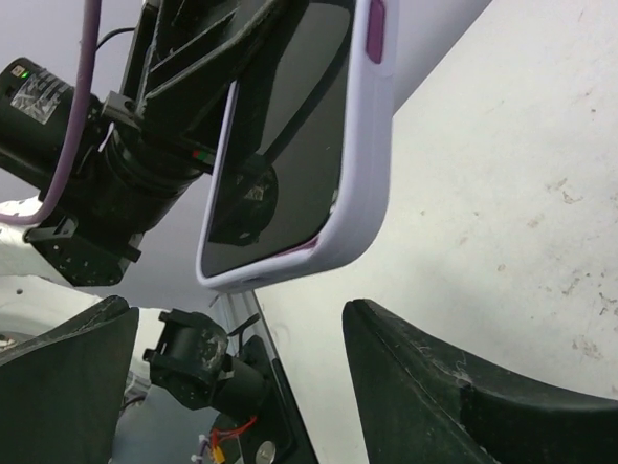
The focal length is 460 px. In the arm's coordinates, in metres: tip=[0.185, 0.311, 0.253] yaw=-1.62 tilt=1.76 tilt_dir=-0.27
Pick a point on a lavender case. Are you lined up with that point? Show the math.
Lavender case: at (367, 136)
Going straight down, the gripper lands at: (237, 306)
Offset right in the picture: about 0.067 m
Offset up in the picture: about -0.017 m (measured parallel to the ground, though from here the point appears above the landing spot)
Picture right, in the arm's axes = (cos(yaw), sin(yaw)) = (cos(-1.62), sin(-1.62)) = (-0.049, -0.999)
Picture up, in the arm's axes = (-sin(yaw), cos(yaw)) = (0.999, -0.049)
Move = offset right * picture right + offset up * picture up = 0.067 * (-0.049, -0.999) + (-0.017) * (0.999, -0.049) = (-0.020, -0.066) m
New position = tip + move = (0.185, 0.311) + (-0.020, -0.066) = (0.165, 0.245) m
Length of the move = sqrt((-0.020)^2 + (-0.066)^2) = 0.069 m
Lined up (within 0.02 m)? 0.069 >= 0.02, so no
